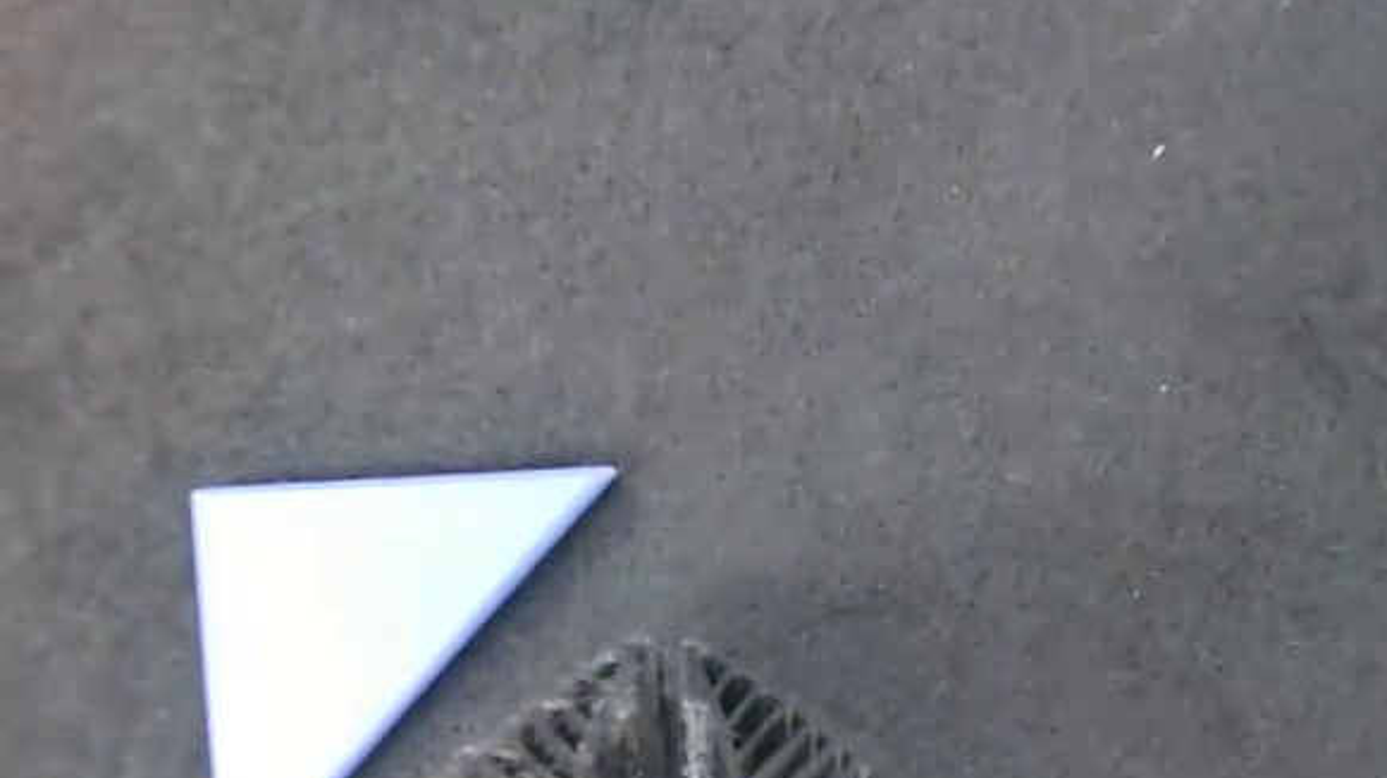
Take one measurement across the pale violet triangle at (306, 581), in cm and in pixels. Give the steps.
True size ≈ 3.5 cm
Opposite edges: (205, 490), (424, 686)
Size in pixels = √((424 − 205)² + (686 − 490)²) = 294 px
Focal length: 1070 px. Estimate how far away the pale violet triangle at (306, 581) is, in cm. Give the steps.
Depth = focal length × true size / size in pixels = 1070 × 3.5 / 294 = 12.7 cm
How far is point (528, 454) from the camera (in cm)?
13.9
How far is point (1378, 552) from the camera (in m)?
0.157
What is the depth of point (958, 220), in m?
0.146
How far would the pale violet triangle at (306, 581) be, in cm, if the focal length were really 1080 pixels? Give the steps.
Depth = focal length × true size / size in pixels = 1080 × 3.5 / 294 = 12.9 cm
